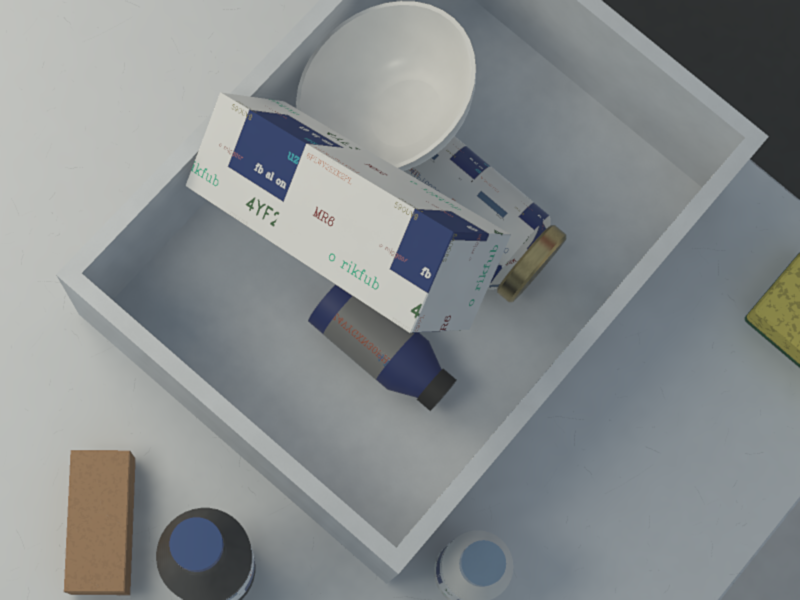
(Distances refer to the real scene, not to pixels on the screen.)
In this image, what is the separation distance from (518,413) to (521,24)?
1.092 feet

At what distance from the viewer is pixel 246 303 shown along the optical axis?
1166 millimetres

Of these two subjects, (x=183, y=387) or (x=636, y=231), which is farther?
(x=636, y=231)

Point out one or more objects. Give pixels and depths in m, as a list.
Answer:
- box (100,522): 1.082 m

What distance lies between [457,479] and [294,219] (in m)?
0.20

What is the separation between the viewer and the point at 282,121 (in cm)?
104.7

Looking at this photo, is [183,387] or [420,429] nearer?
[183,387]

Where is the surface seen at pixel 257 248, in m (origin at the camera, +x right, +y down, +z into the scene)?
(-0.107, -0.039, 1.176)

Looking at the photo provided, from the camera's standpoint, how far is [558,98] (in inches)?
48.08

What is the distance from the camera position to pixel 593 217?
1.20 m

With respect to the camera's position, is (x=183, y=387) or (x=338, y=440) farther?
(x=338, y=440)

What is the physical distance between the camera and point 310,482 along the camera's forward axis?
40.24 inches

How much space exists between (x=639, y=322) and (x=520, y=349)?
3.72 inches

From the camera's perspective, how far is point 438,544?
1.14m

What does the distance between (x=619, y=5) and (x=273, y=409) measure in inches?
31.61

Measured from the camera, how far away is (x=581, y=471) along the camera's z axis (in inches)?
45.60

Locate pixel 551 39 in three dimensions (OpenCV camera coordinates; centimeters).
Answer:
(11.5, -19.8, 119.3)

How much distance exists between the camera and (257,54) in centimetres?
121.5
